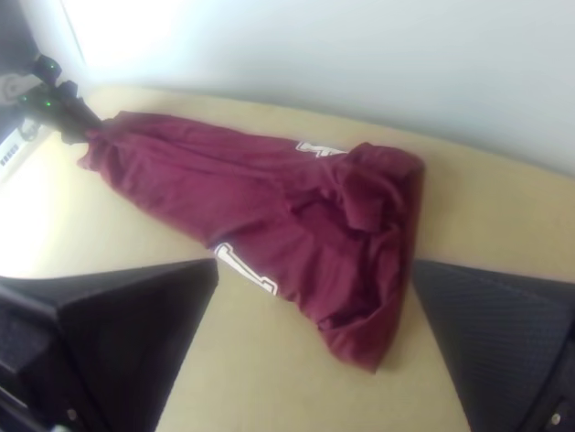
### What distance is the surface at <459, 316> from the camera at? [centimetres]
7.5

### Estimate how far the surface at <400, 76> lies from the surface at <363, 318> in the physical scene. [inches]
17.2

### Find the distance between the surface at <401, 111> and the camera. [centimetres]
56.1

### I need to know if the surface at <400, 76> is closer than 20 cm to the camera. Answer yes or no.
no

